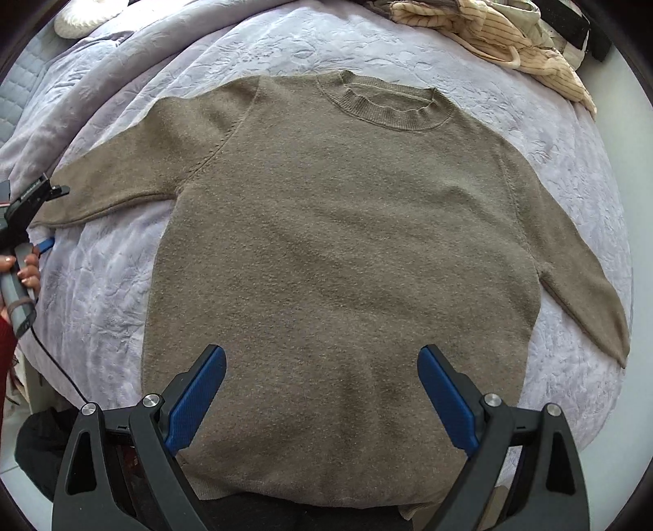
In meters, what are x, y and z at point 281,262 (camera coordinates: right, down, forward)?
(-0.034, -0.014, 0.219)

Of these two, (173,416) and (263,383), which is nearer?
(173,416)

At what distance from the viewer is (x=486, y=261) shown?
8.57 inches

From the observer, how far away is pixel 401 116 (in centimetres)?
24.6

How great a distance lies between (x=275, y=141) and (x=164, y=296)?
7.71 inches

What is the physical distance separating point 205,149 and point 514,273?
366mm

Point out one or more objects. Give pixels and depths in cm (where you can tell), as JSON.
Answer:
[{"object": "bed", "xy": [449, 68]}, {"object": "brown sweater", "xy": [338, 253], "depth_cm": 21.9}]

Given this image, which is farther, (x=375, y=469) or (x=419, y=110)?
(x=419, y=110)

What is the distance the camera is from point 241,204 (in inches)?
8.97

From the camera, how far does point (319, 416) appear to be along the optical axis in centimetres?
18.8

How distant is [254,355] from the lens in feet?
0.666

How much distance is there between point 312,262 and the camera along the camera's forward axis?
21.8cm

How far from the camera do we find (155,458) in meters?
0.044

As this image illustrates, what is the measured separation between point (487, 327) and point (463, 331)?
3.2 cm

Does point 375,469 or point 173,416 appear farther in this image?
point 375,469

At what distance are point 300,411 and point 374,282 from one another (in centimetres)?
12.7

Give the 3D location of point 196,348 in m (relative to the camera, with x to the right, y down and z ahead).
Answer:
(-0.114, 0.064, 0.205)

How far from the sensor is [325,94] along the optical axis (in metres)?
0.250
